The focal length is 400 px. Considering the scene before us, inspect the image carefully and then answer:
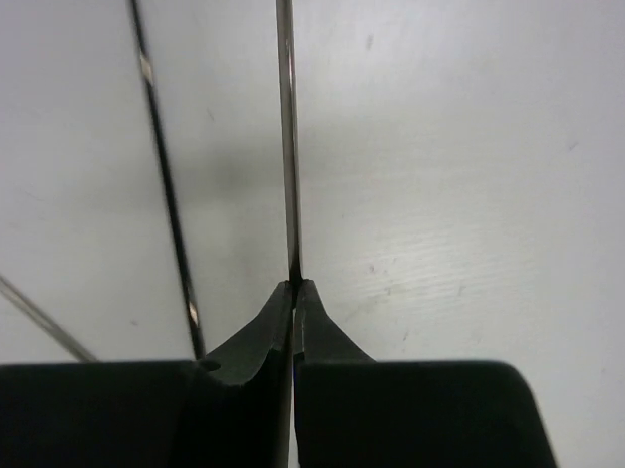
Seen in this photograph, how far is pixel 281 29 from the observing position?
0.20 meters

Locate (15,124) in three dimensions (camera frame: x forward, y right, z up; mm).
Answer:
(206, -156, 57)

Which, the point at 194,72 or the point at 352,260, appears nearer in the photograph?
the point at 194,72

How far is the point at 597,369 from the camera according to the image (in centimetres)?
26.6

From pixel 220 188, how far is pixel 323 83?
0.08 m

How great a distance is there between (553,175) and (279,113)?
0.523 ft

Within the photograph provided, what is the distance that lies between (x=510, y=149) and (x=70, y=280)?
0.870 ft

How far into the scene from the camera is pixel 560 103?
215 mm

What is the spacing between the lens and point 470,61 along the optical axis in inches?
8.15

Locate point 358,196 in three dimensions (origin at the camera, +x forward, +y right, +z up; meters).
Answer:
(0.225, 0.026, 0.021)

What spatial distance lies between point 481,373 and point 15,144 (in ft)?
0.83

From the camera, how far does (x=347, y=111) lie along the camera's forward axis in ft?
0.69

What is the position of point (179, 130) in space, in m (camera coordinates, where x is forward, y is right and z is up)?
(0.211, -0.071, 0.055)

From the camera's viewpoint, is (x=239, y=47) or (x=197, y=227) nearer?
(x=239, y=47)

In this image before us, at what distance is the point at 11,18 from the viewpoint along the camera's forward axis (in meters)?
0.19

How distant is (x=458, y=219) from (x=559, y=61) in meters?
0.10

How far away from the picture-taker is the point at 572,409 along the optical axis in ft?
0.91

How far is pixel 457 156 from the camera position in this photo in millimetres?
221

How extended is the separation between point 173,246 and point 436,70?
174 mm

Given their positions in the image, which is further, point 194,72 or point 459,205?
point 459,205

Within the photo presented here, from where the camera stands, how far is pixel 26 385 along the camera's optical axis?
0.03 meters
